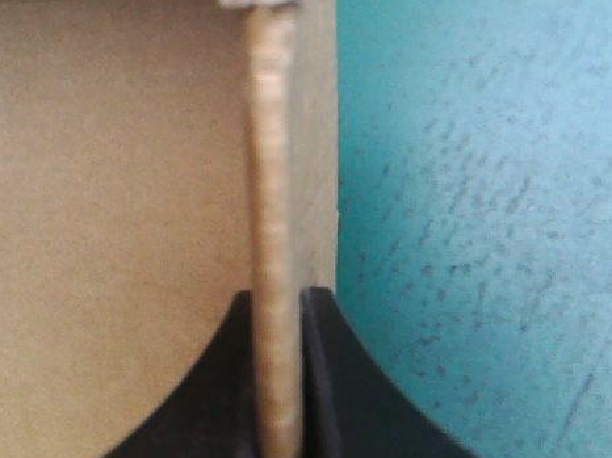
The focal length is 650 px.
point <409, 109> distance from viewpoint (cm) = 26
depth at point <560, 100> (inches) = 10
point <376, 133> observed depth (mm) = 263
